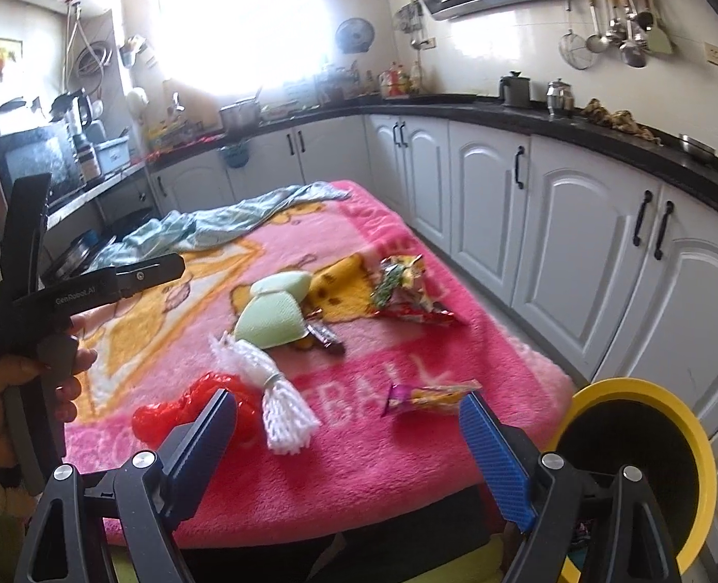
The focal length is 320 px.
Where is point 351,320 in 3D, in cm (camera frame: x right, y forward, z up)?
(-0.9, 36.7, -3.3)

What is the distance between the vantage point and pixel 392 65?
1.918 meters

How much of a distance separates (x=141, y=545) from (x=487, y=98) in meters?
1.817

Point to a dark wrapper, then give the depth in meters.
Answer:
(324, 335), 0.337 meters

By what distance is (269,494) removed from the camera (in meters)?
0.202

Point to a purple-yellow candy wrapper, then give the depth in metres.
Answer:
[429, 397], 0.241 metres

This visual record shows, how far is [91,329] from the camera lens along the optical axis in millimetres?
429

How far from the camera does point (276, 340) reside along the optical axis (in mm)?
318

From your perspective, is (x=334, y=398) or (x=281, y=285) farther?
(x=281, y=285)

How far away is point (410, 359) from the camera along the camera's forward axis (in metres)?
0.307

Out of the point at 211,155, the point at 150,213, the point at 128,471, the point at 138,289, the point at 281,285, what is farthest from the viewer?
the point at 211,155

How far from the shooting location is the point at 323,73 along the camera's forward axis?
1.867 metres

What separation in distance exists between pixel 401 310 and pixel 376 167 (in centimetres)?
160.4

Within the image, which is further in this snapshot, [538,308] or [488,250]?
[488,250]

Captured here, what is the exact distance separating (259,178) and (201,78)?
0.952 metres

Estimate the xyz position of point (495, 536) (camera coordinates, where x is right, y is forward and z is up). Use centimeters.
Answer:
(13.6, 21.5, -23.2)

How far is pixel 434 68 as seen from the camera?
167.4cm

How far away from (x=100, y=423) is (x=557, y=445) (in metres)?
0.531

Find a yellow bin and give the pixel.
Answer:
(669,462)

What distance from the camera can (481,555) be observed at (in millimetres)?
182
